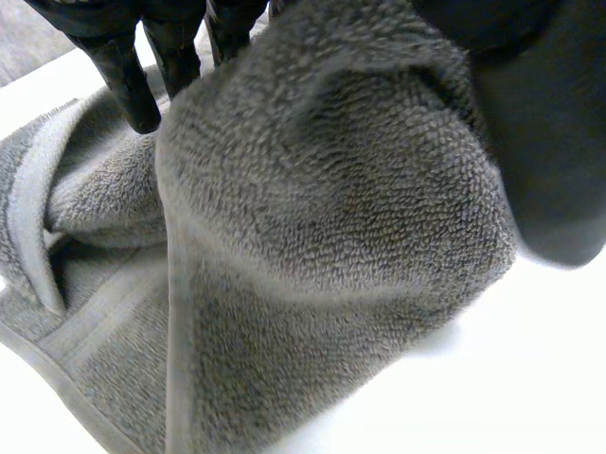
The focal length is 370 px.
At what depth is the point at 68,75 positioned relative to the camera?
537 mm

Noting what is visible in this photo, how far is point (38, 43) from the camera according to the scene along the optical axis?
0.582m

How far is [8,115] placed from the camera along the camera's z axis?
0.476 meters
